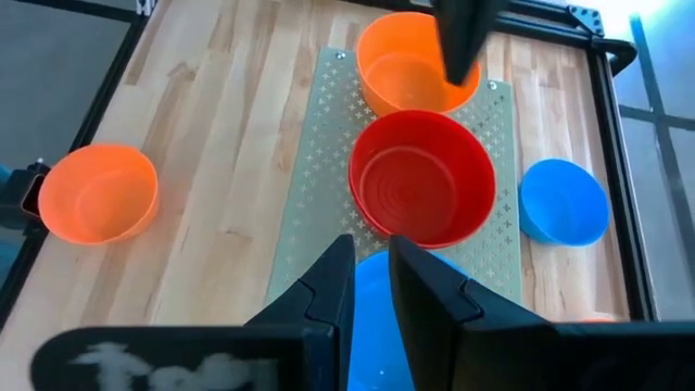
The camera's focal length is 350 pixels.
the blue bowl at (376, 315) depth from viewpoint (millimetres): 274
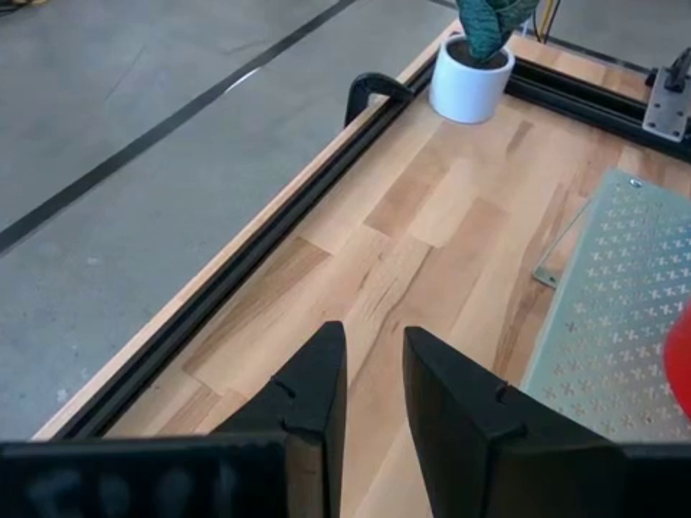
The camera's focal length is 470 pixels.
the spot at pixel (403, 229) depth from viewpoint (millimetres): 494
